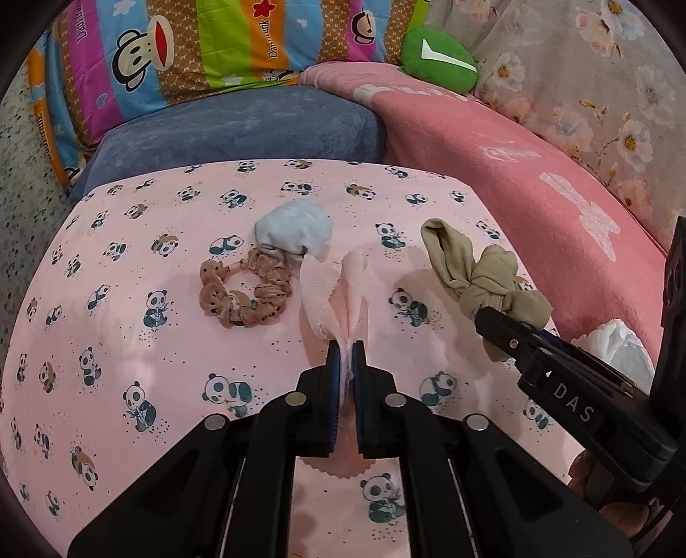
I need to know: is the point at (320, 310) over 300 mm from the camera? No
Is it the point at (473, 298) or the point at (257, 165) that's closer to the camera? The point at (473, 298)
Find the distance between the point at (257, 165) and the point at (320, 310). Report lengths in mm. ~269 mm
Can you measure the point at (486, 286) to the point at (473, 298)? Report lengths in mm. ~12 mm
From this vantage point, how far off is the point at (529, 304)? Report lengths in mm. ~136 mm
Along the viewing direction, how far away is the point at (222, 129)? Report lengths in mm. ~409 mm
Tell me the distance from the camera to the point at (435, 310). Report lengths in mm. ~213 mm
